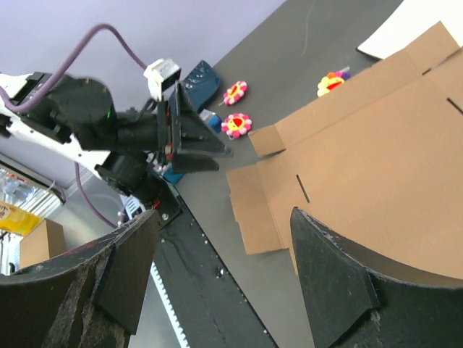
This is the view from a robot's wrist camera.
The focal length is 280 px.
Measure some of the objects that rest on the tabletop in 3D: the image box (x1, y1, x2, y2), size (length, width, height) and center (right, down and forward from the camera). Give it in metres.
1. colorful flower toy: [317, 67, 351, 97]; [0.082, 0.035, 0.020]; [0.206, -0.182, 0.567] m

